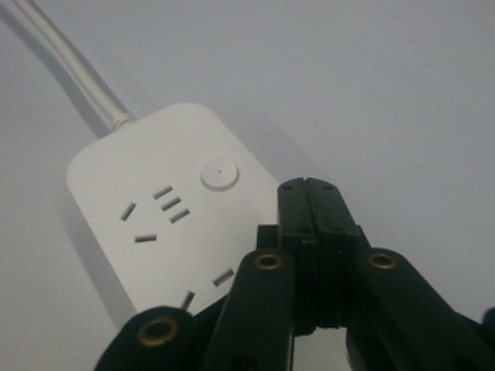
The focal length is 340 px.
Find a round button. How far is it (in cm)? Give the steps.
Pixel: (220, 172)
Opposite edges: (201, 180), (237, 168)
Size in pixels = sqrt((237 - 201)^2 + (180 - 168)^2) = 38 px
Physical size ≈ 1.5 cm
Depth = focal length * physical size / size in pixels = 340 * 1.5 / 38 = 13.4 cm
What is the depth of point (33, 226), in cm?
15.5
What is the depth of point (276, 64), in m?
0.222
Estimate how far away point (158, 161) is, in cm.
13.9
